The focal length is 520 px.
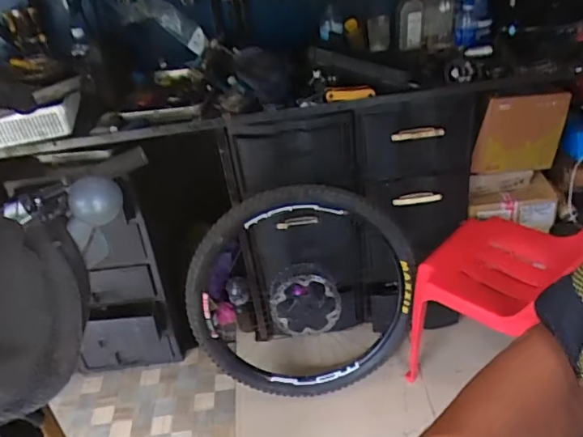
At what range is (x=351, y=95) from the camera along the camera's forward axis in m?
1.339

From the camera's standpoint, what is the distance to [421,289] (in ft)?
4.645

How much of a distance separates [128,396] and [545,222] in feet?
4.716

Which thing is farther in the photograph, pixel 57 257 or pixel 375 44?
pixel 375 44

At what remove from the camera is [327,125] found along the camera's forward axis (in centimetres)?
136.9

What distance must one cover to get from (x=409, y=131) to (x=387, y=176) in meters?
0.136

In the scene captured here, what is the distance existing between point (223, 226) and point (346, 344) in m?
0.662

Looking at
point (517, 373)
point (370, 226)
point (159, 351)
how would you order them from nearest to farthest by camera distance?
point (517, 373), point (370, 226), point (159, 351)

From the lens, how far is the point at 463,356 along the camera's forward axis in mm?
1585

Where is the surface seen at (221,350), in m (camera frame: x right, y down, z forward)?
(-0.209, 0.393, 1.558)

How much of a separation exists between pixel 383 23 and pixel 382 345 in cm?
100.8

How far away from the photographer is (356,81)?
53.66 inches

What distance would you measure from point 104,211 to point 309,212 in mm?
1236

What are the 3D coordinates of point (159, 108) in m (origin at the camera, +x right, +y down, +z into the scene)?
(-0.343, -0.286, 1.362)

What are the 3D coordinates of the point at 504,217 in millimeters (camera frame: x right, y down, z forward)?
(642, -4, 1577)

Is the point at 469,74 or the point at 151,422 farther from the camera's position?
the point at 151,422

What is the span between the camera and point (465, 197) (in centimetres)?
155.8

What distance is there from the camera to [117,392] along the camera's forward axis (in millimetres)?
1742

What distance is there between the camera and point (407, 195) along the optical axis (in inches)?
58.34

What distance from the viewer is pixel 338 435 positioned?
1.501m

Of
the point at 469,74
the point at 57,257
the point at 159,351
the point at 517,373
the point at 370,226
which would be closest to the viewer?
the point at 57,257

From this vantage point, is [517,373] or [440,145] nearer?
[517,373]

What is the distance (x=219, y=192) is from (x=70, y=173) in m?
0.429
